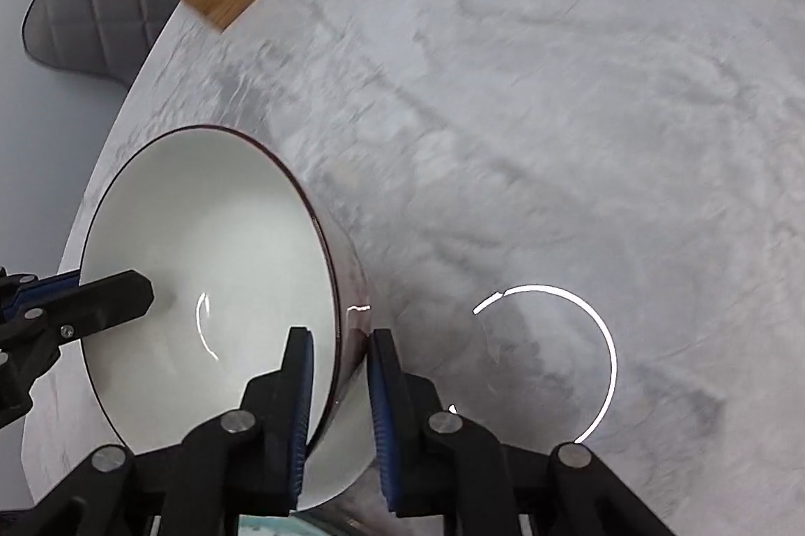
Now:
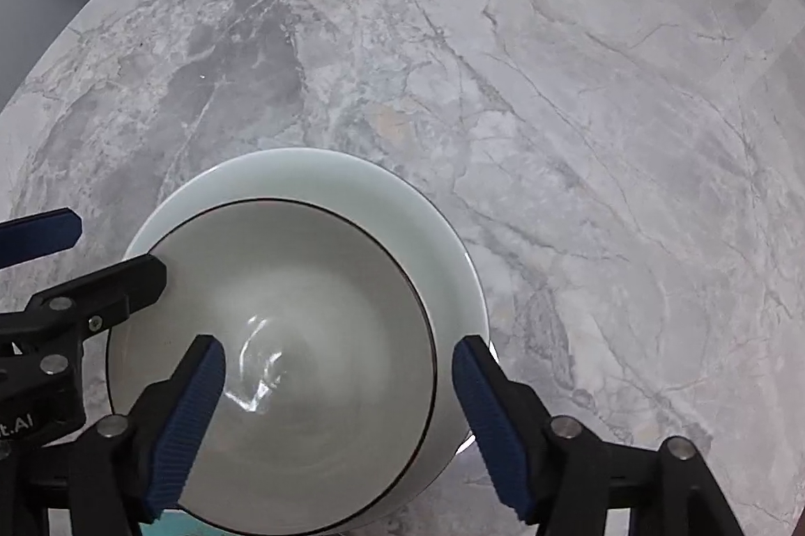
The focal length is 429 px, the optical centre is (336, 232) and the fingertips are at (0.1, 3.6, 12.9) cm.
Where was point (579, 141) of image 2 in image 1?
[517, 134]
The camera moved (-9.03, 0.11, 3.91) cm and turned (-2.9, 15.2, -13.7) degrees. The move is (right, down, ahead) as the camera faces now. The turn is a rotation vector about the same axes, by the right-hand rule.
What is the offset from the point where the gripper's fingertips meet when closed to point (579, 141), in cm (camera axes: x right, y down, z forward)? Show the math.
In image 1: (517, 134)
Lens distortion: too large to triangulate
Depth by eye ~ 23.0 cm
Right of the camera ~ 15.0 cm
Down from the camera ~ -5.6 cm
Offset = (right, down, depth) - fingertips = (15.0, -5.6, 23.0) - (0.1, 3.6, 12.9) = (14.9, -9.2, 10.1) cm
Would closing now pinch that exact spot? no
